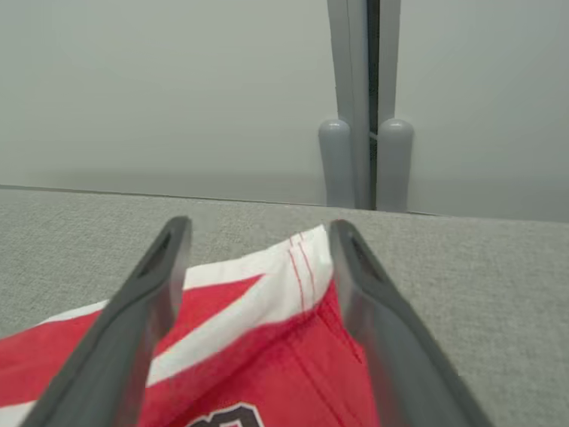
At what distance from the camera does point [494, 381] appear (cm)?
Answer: 15.0
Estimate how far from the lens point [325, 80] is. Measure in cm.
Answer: 40.6
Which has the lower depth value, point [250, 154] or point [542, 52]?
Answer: point [542, 52]
